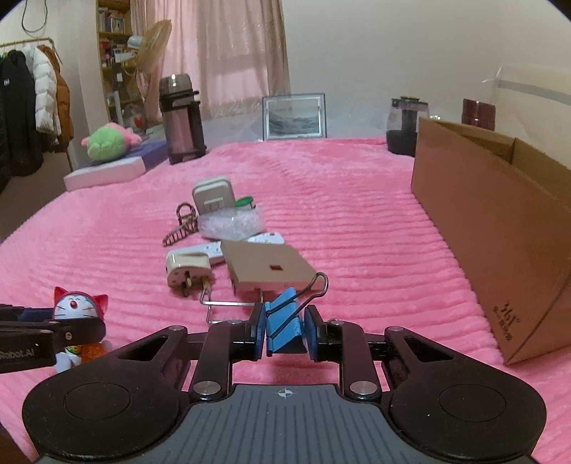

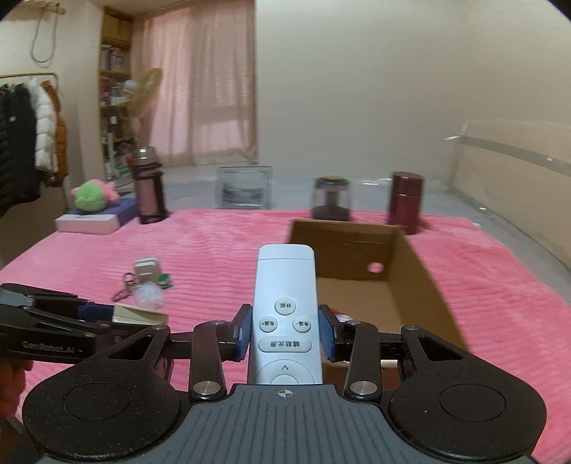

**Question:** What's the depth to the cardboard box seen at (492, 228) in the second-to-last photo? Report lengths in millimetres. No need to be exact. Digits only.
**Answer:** 184

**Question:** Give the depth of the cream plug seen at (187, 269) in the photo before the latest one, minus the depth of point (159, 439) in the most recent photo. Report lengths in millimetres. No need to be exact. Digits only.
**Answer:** 227

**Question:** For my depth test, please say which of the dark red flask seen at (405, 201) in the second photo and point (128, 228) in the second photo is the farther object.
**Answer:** point (128, 228) in the second photo

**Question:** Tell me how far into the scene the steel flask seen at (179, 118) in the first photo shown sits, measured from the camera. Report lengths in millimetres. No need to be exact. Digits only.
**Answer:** 701

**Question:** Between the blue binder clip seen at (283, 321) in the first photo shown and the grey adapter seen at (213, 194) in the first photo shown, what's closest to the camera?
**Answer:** blue binder clip

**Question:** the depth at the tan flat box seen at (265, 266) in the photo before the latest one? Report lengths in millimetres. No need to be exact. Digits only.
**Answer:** 259

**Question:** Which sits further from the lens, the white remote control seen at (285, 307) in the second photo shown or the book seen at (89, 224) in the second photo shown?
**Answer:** book

